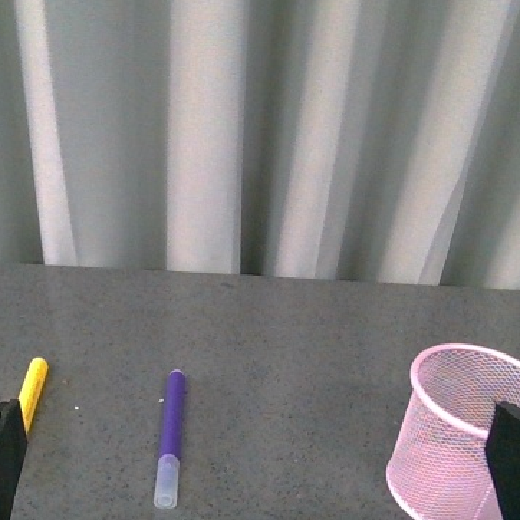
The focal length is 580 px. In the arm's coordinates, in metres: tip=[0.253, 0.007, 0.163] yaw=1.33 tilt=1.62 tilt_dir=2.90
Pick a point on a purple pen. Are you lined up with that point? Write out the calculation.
Purple pen: pixel (174, 400)
Spot straight below the gripper: below the picture
Gap right in the picture: about -0.021 m
Gap up in the picture: about 0.295 m
Picture right, in the arm's axes = (cos(yaw), sin(yaw)) = (cos(1.33), sin(1.33)) = (0.238, 0.971)
Picture up, in the arm's axes = (-sin(yaw), cos(yaw)) = (-0.971, 0.238)
Move = gap right * picture right + gap up * picture up = -0.021 * (0.238, 0.971) + 0.295 * (-0.971, 0.238) = (-0.291, 0.050) m
Target = tip + move = (0.253, 0.007) + (-0.291, 0.050) = (-0.038, 0.057) m
Length of the move = sqrt((-0.291)^2 + 0.050^2) = 0.295 m
Lined up (within 0.02 m)? 0.295 >= 0.02, so no
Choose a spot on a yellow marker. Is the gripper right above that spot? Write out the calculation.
Yellow marker: pixel (33, 382)
Spot straight below the gripper: below the picture
Gap right in the picture: about -0.136 m
Gap up in the picture: about 0.306 m
Picture right, in the arm's axes = (cos(yaw), sin(yaw)) = (cos(1.33), sin(1.33)) = (0.238, 0.971)
Picture up, in the arm's axes = (-sin(yaw), cos(yaw)) = (-0.971, 0.238)
Move = gap right * picture right + gap up * picture up = -0.136 * (0.238, 0.971) + 0.306 * (-0.971, 0.238) = (-0.329, -0.059) m
Target = tip + move = (0.253, 0.007) + (-0.329, -0.059) = (-0.076, -0.052) m
Length of the move = sqrt((-0.329)^2 + (-0.059)^2) = 0.334 m
Lined up (within 0.02 m)? 0.334 >= 0.02, so no
